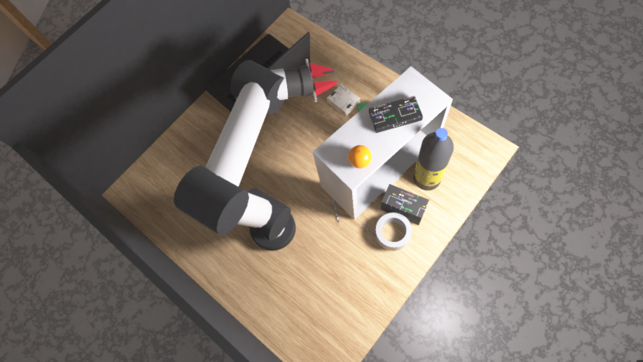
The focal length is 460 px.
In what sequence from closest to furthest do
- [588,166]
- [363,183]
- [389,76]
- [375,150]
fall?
[375,150]
[363,183]
[389,76]
[588,166]

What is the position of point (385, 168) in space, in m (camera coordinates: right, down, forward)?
(0.206, -0.041, 1.483)

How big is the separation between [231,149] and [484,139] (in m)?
0.875

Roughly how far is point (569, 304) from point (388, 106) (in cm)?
151.2

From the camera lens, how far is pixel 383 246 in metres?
1.390

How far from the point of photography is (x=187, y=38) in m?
1.450

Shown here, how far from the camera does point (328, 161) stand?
1.232 m

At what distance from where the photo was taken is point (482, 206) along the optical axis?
7.640 ft

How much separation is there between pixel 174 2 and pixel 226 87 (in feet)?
1.267

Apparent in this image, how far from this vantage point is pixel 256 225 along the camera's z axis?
4.002 ft

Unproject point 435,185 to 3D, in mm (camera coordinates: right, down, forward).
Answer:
(357, 15, 1430)

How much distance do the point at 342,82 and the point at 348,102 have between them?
0.106 m

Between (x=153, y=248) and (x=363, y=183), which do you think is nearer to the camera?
(x=153, y=248)

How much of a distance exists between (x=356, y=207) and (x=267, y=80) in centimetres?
44.6

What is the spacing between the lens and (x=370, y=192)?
4.781ft

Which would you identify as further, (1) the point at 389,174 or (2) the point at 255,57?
(2) the point at 255,57

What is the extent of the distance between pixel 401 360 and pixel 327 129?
46.43 inches

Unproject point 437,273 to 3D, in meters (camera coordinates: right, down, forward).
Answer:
(0.564, 0.448, 2.227)

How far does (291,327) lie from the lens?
1342mm

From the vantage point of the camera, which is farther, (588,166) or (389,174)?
(588,166)

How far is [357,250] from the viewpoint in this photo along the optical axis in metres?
1.408

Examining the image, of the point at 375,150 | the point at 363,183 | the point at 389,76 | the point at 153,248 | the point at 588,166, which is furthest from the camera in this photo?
the point at 588,166

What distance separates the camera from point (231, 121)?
3.633 feet
